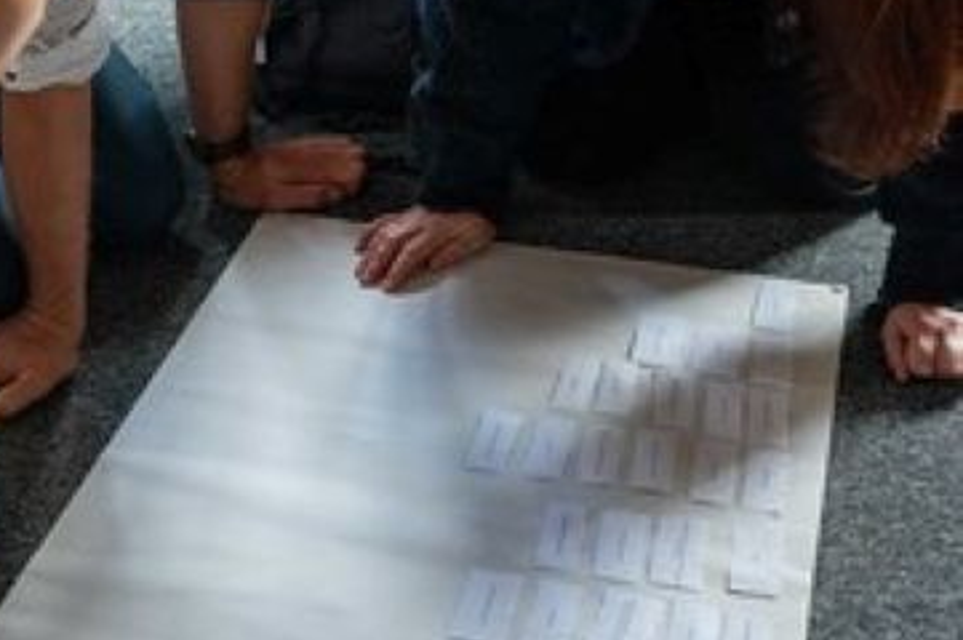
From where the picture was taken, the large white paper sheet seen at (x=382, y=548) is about 75 in away.
